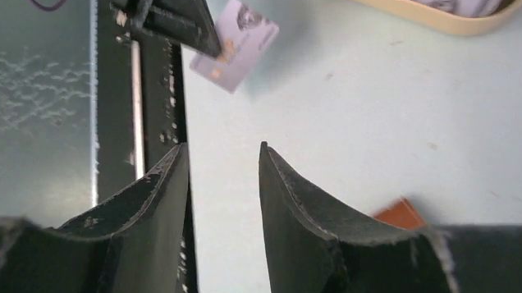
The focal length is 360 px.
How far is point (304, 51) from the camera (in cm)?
38.1
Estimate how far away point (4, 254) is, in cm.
3.1
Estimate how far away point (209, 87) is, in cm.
41.8
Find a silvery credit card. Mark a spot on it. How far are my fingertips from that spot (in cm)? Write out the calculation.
Where the fingertips would meet: pixel (222, 152), depth ~ 14.9 cm
Silvery credit card: pixel (248, 32), depth ~ 32.4 cm
Ahead = object depth - fingertip depth = 32.4 - 14.9 = 17.5 cm
Right of the fingertips ~ 2.2 cm
Down from the fingertips ~ -9.0 cm
Distance = sqrt(ahead**2 + right**2 + down**2) = sqrt(17.5**2 + 2.2**2 + (-9.0)**2) = 19.8 cm
